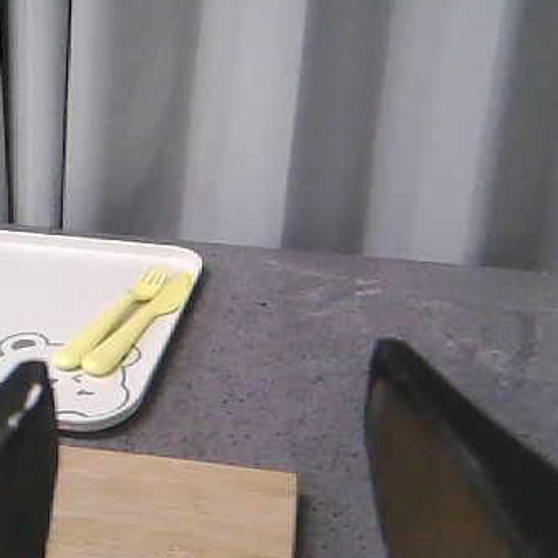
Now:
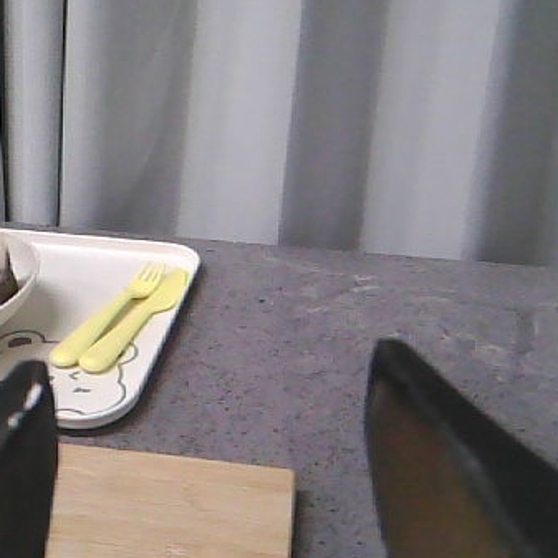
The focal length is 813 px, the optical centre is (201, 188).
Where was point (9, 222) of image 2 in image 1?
[12, 225]
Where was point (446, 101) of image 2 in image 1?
[449, 106]
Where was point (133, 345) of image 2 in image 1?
[136, 347]
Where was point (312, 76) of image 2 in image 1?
[315, 81]
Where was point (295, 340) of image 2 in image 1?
[298, 344]
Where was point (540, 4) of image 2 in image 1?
[544, 10]
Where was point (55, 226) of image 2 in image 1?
[58, 228]
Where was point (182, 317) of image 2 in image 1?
[185, 320]
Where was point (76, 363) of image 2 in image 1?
[80, 365]
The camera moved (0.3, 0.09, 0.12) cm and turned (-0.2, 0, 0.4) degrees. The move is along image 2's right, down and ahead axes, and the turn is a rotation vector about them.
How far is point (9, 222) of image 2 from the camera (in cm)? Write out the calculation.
Match in image 1: (12, 225)
Lens distortion: small
Corrected for the turn = (12, 225) rotated by (0.2, 0, -0.4) degrees = (12, 223)
Shift in x = 12 − 9 = 3 px, too small to triangulate
Depth by eye ≈ 81.3 cm
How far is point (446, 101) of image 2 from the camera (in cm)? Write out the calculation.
Match in image 1: (449, 106)
Lens distortion: small
Corrected for the turn = (449, 106) rotated by (0.2, 0, -0.4) degrees = (449, 101)
Shift in x = 449 − 446 = 3 px, too small to triangulate
Depth by eye ≈ 72.9 cm
